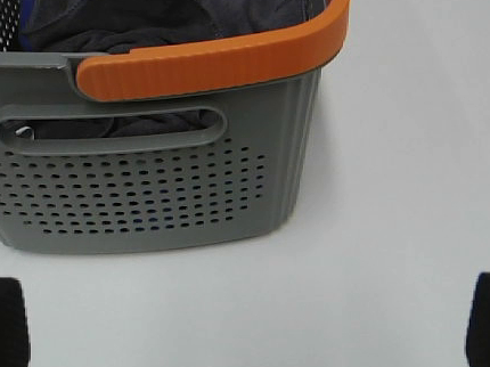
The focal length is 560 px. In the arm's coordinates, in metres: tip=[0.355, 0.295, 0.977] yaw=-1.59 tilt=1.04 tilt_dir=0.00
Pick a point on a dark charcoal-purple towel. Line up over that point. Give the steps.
Dark charcoal-purple towel: pixel (154, 2)
Where the gripper would land: below the picture
Gap right in the picture ~ -0.070 m
Gap up in the picture ~ 0.306 m
Picture right, in the arm's axes = (cos(yaw), sin(yaw)) = (cos(-1.59), sin(-1.59)) = (-0.019, -1.000)
Picture up, in the arm's axes = (-sin(yaw), cos(yaw)) = (1.000, -0.019)
Move = gap right * picture right + gap up * picture up = -0.070 * (-0.019, -1.000) + 0.306 * (1.000, -0.019) = (0.307, 0.064) m
Target = tip + move = (0.355, 0.295) + (0.307, 0.064) = (0.662, 0.359) m
Distance to move = sqrt(0.307**2 + 0.064**2) = 0.314 m
Lined up before the move (within 0.02 m)? 0.314 >= 0.02, so no
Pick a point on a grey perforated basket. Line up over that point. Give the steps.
Grey perforated basket: pixel (138, 187)
Where the gripper would land: below the picture
Gap right in the picture ~ -0.067 m
Gap up in the picture ~ 0.154 m
Picture right, in the arm's axes = (cos(yaw), sin(yaw)) = (cos(-1.59), sin(-1.59)) = (-0.019, -1.000)
Picture up, in the arm's axes = (-sin(yaw), cos(yaw)) = (1.000, -0.019)
Move = gap right * picture right + gap up * picture up = -0.067 * (-0.019, -1.000) + 0.154 * (1.000, -0.019) = (0.155, 0.064) m
Target = tip + move = (0.355, 0.295) + (0.155, 0.064) = (0.510, 0.359) m
Distance to move = sqrt(0.155**2 + 0.064**2) = 0.168 m
Lined up before the move (within 0.02 m)? 0.168 >= 0.02, so no
